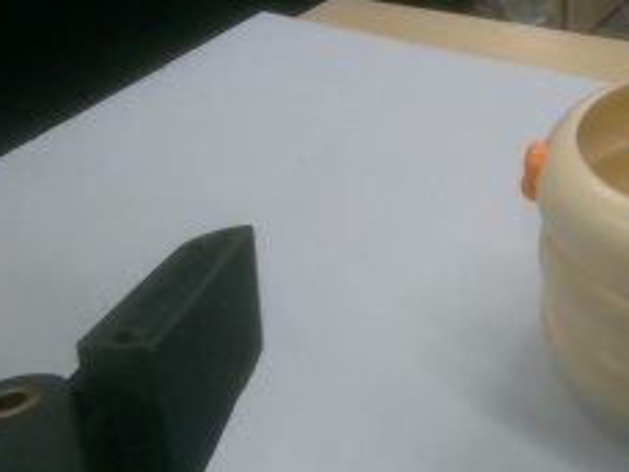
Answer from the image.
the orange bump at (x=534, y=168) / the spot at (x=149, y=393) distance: 15.8cm
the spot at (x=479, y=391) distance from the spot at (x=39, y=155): 39.4cm
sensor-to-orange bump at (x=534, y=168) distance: 19.3cm
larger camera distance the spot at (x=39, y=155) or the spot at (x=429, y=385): the spot at (x=39, y=155)
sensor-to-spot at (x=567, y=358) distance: 21.3cm
